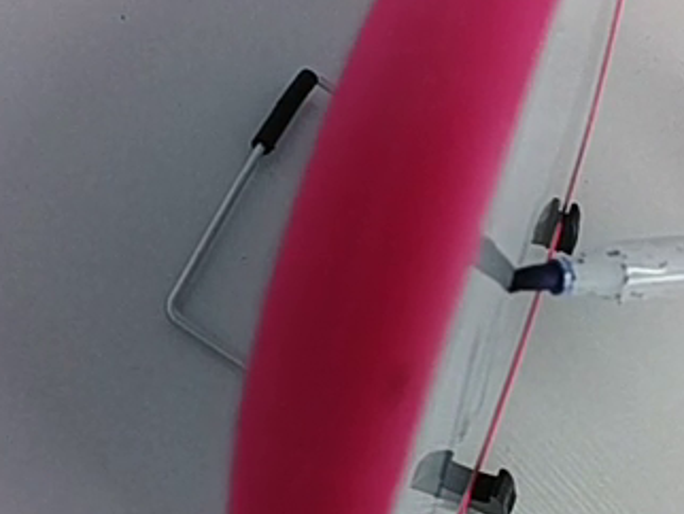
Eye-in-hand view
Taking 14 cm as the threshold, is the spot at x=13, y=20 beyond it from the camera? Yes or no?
yes
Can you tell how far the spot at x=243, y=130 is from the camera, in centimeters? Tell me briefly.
The depth of the spot at x=243, y=130 is 34.6 cm.
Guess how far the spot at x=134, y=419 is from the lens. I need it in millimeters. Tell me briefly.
The distance between the lens and the spot at x=134, y=419 is 268 mm.
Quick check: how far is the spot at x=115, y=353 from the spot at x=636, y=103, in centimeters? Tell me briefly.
The distance from the spot at x=115, y=353 to the spot at x=636, y=103 is 40.2 cm.
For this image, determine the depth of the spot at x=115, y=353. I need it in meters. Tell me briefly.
Along the camera's viewing axis, the spot at x=115, y=353 is 0.277 m out.
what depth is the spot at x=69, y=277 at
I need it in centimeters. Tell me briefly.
The z-distance from the camera to the spot at x=69, y=277 is 28.2 cm.
